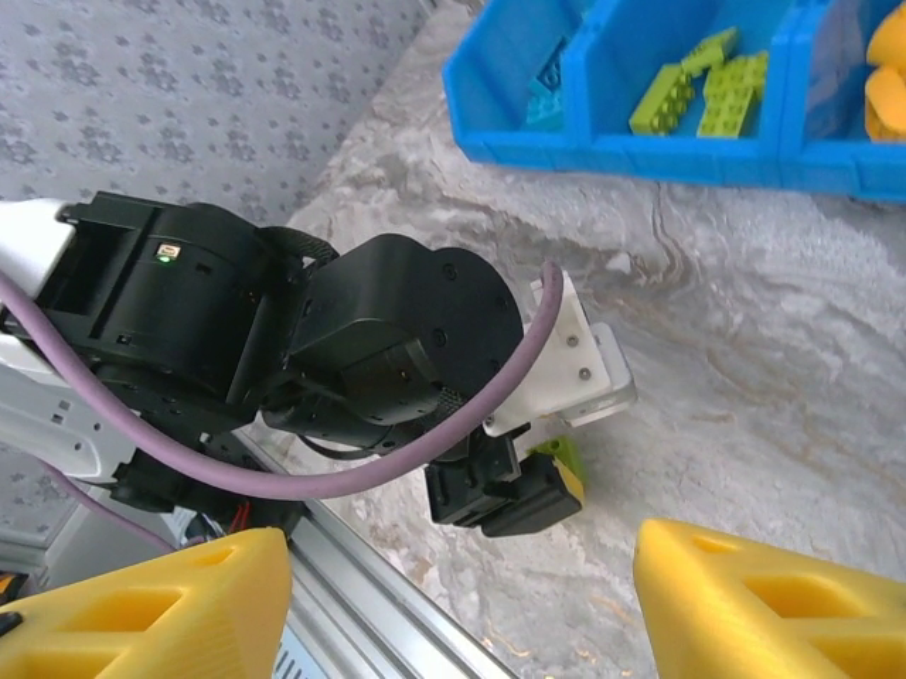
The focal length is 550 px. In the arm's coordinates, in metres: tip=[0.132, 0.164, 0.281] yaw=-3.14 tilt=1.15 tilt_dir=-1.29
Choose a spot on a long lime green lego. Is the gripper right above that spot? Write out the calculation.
Long lime green lego: at (728, 109)
Going straight down, the gripper lands at: (745, 668)
Offset right in the picture ~ 0.104 m (measured in the arm's xy plane; from this camera angle, the point appears left of the landing spot)
Offset up in the picture ~ 0.359 m
Picture right, in the arm's axes = (cos(yaw), sin(yaw)) = (cos(-3.14), sin(-3.14)) = (-1.000, -0.002)
Picture up, in the arm's axes = (-sin(yaw), cos(yaw)) = (0.002, -1.000)
Move = offset right * picture right + offset up * picture up = 0.104 * (-1.000, -0.002) + 0.359 * (0.002, -1.000) = (-0.103, -0.359) m
Goal = tip + move = (0.132, 0.164) + (-0.103, -0.359) = (0.029, -0.195) m
Distance to move = sqrt((-0.103)**2 + (-0.359)**2) = 0.373 m
Lined up (within 0.02 m)? 0.373 >= 0.02, so no
